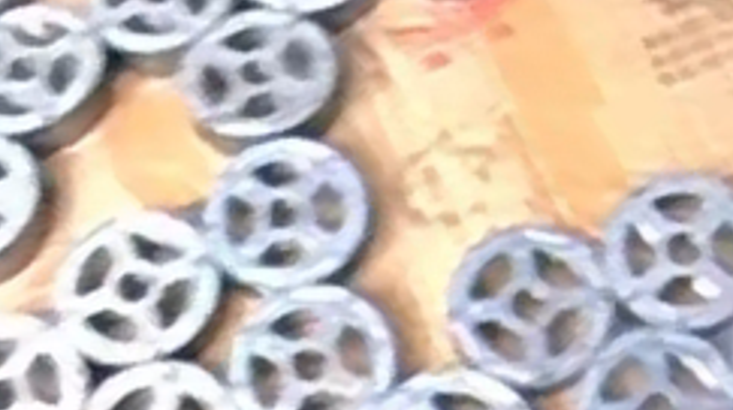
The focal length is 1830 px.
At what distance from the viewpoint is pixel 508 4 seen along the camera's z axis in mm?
974

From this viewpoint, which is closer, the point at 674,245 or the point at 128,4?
the point at 674,245

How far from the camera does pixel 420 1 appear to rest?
981mm

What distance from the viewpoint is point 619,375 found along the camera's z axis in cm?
86.4

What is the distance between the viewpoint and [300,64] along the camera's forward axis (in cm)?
94.8

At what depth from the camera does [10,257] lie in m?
0.939

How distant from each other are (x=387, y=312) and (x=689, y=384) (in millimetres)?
150

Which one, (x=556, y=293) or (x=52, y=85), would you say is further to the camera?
(x=52, y=85)

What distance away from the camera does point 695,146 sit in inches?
36.53

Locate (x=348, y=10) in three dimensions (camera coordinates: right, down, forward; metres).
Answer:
(-0.010, -0.104, 0.981)

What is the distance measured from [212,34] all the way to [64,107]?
85mm

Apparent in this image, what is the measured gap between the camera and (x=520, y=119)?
950 millimetres

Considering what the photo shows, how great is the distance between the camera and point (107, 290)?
2.996ft

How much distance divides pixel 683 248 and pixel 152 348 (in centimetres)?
26.1

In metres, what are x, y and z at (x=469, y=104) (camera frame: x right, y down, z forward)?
(0.053, -0.053, 0.954)

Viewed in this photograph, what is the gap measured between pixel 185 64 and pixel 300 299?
15.4cm

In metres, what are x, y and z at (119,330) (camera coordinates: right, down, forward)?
(-0.118, 0.060, 0.902)

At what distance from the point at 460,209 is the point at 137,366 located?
0.580ft

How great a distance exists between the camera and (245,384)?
2.893 feet

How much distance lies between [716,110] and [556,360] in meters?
0.166
